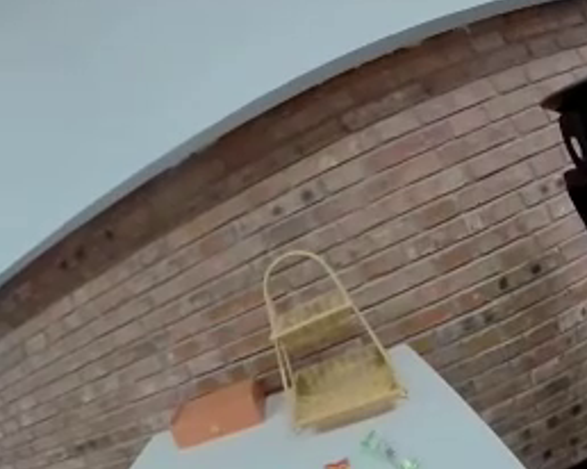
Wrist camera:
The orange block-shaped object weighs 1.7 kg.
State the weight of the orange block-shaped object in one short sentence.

The orange block-shaped object weighs 1.7 kg.

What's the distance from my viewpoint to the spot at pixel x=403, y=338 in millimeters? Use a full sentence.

The camera sees the spot at pixel x=403, y=338 at a depth of 899 millimeters.

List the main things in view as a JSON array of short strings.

["brick wall", "two-tiered yellow stand with an arched frame", "orange block-shaped object", "pale table surface", "small green item", "small red-orange item", "black object at the right edge"]

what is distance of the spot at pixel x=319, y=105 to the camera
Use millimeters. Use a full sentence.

Looking through the camera, the spot at pixel x=319, y=105 is about 912 millimeters away.

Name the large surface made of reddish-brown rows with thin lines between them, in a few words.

A brick wall

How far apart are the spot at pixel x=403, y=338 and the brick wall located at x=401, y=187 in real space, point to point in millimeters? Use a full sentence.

The brick wall located at x=401, y=187 lies at a distance from the spot at pixel x=403, y=338 of about 378 millimeters.

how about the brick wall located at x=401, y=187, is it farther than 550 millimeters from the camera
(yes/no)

Yes.

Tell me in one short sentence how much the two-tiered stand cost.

I can't tell what the stand cost from the photo.

